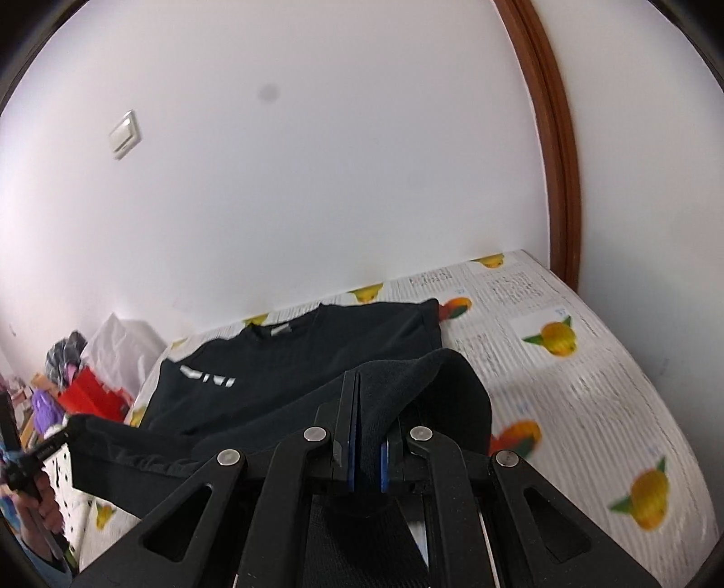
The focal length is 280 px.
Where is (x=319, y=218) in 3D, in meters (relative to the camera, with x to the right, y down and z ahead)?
(-0.087, -0.160, 0.493)

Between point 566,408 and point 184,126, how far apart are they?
0.743 meters

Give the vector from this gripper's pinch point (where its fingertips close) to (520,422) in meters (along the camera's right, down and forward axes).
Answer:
(0.158, 0.086, 0.111)

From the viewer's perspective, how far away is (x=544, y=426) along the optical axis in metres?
0.225

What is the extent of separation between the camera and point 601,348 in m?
0.263

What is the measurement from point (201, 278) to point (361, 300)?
35.8 centimetres

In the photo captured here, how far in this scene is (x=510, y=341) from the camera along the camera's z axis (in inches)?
13.18

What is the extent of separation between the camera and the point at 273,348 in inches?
17.88

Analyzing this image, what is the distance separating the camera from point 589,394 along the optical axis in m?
0.227

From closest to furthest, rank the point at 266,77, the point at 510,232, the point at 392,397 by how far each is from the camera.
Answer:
the point at 392,397 < the point at 266,77 < the point at 510,232

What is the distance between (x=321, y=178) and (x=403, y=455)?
47.7 centimetres

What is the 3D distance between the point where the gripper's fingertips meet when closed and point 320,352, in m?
0.295

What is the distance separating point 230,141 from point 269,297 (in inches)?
13.08

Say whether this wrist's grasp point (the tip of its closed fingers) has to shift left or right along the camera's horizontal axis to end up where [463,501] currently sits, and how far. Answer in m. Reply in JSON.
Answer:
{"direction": "right", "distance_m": 0.021}

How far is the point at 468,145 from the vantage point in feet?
1.409

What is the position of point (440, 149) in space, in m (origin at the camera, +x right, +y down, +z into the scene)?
(0.132, -0.280, 0.436)

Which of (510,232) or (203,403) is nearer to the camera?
(203,403)

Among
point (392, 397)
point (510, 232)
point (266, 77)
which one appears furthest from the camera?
point (510, 232)

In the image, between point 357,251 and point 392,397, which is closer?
point 392,397

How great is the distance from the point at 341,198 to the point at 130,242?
51.7 centimetres

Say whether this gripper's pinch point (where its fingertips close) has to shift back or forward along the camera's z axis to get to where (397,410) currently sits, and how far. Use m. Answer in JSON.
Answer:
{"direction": "back", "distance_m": 0.038}

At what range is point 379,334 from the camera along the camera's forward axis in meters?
0.400

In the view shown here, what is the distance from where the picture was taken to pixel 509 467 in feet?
0.191

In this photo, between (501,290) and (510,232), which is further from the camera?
(510,232)

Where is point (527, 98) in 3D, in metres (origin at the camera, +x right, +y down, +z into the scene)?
(0.320, -0.410, 0.370)

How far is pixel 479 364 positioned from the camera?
32.3cm

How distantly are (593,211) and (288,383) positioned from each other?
0.623 meters
